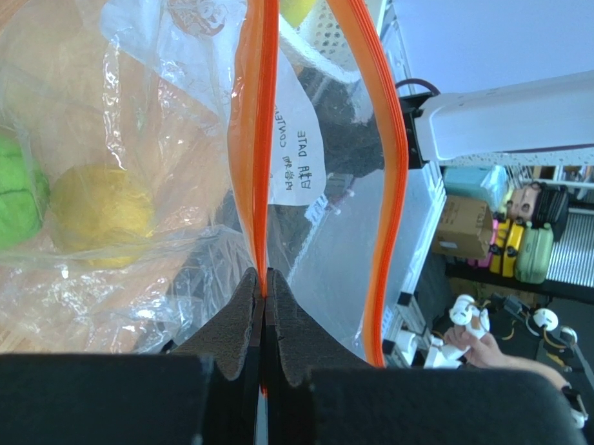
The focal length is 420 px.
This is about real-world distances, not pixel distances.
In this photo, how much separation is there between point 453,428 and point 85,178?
0.890ft

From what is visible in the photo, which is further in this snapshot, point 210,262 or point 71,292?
point 210,262

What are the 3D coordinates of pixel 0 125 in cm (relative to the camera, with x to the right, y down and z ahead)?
(-17.7, -5.8, 23.5)

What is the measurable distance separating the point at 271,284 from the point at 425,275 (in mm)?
3680

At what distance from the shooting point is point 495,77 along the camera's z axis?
73.4cm

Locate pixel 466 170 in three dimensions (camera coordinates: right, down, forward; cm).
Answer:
(130.6, -40.1, 335.1)

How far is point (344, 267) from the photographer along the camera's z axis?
670 millimetres

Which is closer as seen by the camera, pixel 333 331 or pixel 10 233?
pixel 10 233

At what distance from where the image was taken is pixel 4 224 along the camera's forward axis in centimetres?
20.9

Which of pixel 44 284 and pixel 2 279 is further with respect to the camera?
pixel 44 284

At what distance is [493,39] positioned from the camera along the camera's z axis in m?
0.68

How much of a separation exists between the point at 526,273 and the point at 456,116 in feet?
12.62

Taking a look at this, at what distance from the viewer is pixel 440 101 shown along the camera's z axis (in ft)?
1.44

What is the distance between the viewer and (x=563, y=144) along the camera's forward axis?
376 mm

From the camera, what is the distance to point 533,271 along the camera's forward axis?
370.7 cm

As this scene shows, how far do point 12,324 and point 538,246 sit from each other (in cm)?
409.2

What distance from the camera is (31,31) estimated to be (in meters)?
0.26
